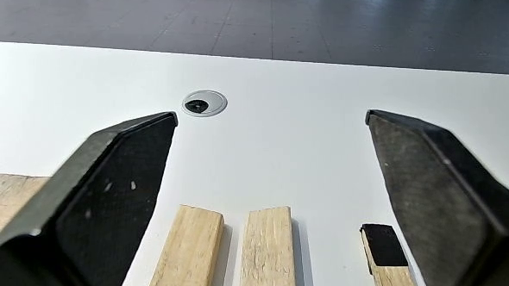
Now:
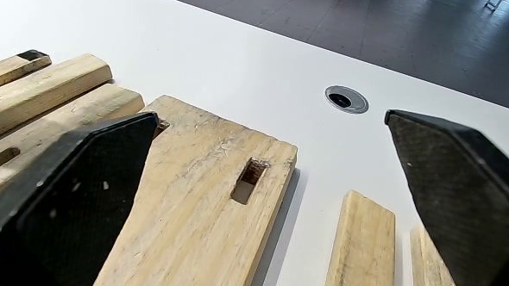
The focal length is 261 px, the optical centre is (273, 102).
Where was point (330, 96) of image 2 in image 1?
[187, 102]
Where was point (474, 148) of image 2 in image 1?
on the gripper
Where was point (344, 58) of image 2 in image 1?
[209, 57]
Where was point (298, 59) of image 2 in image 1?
[157, 71]
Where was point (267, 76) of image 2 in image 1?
[117, 101]
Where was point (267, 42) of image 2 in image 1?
[121, 63]
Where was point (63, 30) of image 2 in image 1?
out of view
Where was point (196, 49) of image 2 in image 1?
[30, 94]
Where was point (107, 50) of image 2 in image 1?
out of view
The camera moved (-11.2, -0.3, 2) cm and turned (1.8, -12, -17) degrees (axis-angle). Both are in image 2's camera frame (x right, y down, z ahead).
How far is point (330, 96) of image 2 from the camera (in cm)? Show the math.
Match in image 1: (187, 102)
Lens distortion: small
Corrected for the turn = (187, 102) rotated by (-1.8, 12, 17) degrees = (246, 94)
Shift in x = 246 − 330 = -84 px
Pixels from centre = 246 − 273 = -27 px
Depth = (focal length × move right − pixels from centre × move ahead) ÷ shift = (261 × (-11.2) − (-27) × 2) ÷ (-84) = (-2923.2 − (-54)) ÷ (-84) = -2869.2 ÷ (-84) = 34.2 cm
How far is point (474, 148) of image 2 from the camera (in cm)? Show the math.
Match in image 1: it moves with the camera, so can't triangulate
Estimated depth ≈ 6.0 cm
